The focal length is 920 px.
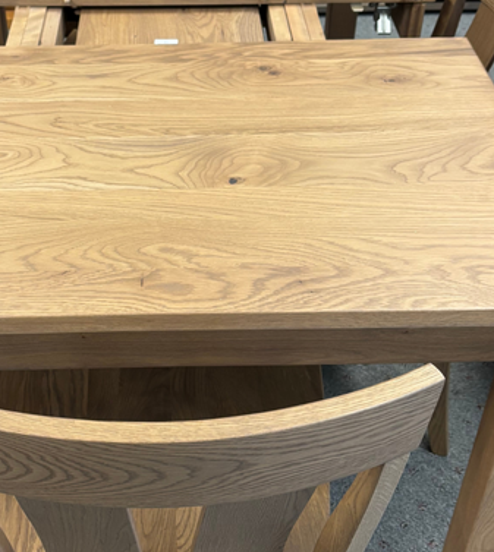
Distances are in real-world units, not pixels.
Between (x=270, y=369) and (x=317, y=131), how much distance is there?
36 centimetres

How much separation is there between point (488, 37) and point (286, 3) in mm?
364

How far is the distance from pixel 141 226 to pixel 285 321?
0.22m

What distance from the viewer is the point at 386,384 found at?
2.43 feet

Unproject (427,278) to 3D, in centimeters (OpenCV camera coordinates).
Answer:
(19, 0, 102)

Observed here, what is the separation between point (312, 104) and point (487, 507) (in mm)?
595

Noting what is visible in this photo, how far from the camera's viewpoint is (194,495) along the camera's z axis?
744 millimetres

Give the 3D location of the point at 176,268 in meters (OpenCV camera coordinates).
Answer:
(-0.08, -0.01, 1.01)

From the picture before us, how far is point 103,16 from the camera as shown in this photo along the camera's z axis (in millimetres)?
1750

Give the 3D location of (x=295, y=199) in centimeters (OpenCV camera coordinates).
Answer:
(6, -9, 113)

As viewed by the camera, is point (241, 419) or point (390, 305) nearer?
point (241, 419)

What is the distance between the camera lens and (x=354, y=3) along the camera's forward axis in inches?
67.7

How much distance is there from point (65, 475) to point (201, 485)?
11 cm

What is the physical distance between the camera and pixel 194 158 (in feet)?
3.89

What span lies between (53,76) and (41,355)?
1.74 ft

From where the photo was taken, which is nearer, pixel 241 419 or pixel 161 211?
pixel 241 419

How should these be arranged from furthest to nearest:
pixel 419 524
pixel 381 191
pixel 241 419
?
pixel 419 524, pixel 381 191, pixel 241 419

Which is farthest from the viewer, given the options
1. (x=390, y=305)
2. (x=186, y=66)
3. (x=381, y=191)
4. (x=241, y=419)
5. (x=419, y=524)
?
(x=419, y=524)

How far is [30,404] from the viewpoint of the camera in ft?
4.24

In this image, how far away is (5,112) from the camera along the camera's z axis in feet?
4.16

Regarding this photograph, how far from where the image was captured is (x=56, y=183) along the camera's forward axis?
1.13 meters

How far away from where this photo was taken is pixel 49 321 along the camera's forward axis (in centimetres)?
94

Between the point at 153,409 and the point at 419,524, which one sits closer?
the point at 153,409
